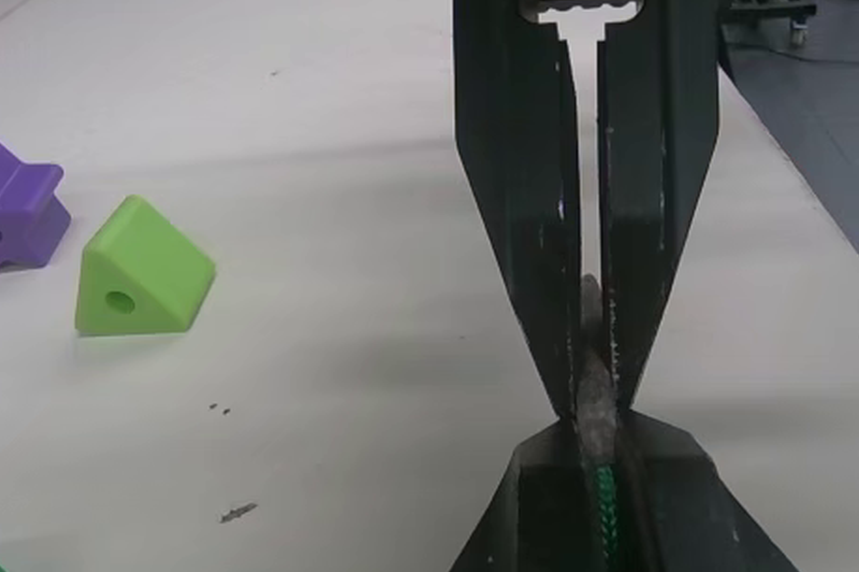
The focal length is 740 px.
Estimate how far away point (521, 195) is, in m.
0.09
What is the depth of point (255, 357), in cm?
19.7
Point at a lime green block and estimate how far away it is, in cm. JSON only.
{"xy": [139, 270], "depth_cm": 19.8}
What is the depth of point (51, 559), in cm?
15.4
